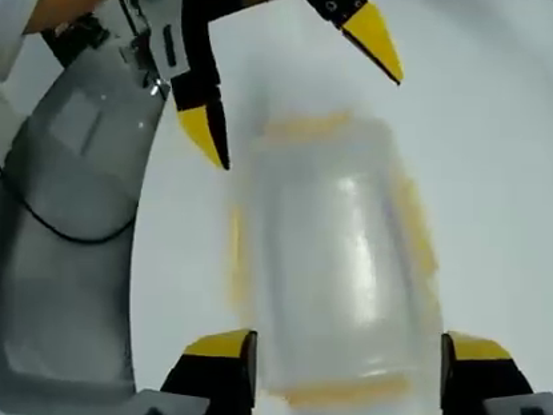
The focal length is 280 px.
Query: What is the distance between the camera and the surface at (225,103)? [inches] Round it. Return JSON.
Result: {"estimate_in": 14}
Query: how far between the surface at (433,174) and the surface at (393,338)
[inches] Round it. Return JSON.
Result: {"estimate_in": 6}
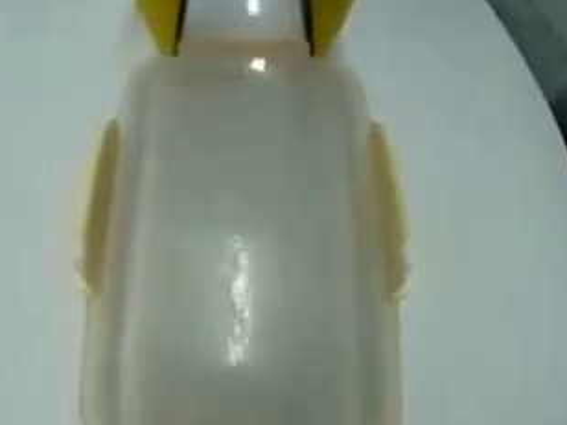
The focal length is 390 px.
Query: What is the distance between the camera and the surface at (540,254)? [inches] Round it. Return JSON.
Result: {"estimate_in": 6}
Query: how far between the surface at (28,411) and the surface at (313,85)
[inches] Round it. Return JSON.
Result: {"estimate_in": 7}
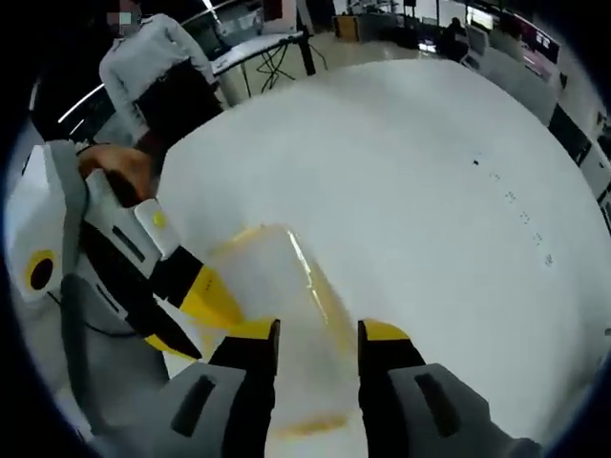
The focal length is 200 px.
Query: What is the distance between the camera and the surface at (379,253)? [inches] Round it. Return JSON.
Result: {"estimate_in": 8}
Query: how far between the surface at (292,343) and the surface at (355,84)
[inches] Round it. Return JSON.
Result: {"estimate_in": 22}
